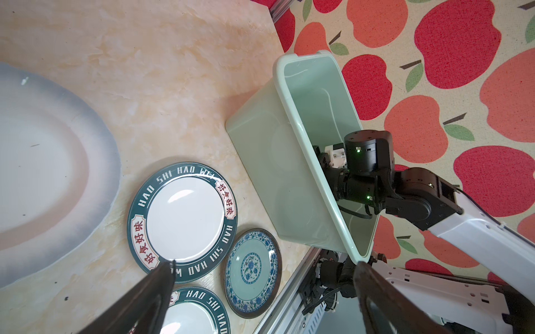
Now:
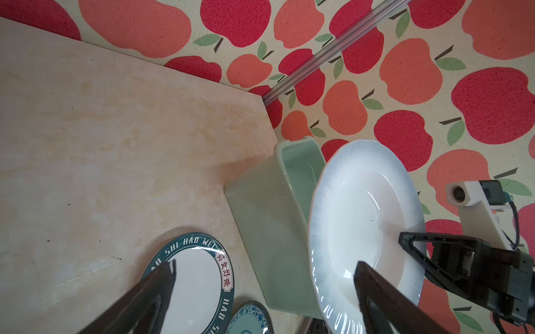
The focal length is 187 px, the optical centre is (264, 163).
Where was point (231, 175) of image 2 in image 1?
[231, 103]
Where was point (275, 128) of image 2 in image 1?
[286, 50]
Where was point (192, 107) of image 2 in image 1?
[175, 18]
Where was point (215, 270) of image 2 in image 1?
[216, 199]
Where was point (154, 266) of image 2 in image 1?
[145, 193]
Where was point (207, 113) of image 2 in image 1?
[196, 26]
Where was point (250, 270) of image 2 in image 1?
[256, 201]
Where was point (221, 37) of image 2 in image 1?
out of view
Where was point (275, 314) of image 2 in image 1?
[285, 242]
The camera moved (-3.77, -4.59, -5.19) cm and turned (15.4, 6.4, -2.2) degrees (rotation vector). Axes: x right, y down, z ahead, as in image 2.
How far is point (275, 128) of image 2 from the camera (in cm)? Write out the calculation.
Same point in image 1: (286, 50)
Lens distortion: small, but non-square pixels can throw off triangulation
Depth ≈ 86.3 cm
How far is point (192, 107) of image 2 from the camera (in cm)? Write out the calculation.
Same point in image 1: (175, 18)
Lens distortion: small, but non-square pixels can throw off triangulation
Depth ≈ 48.3 cm
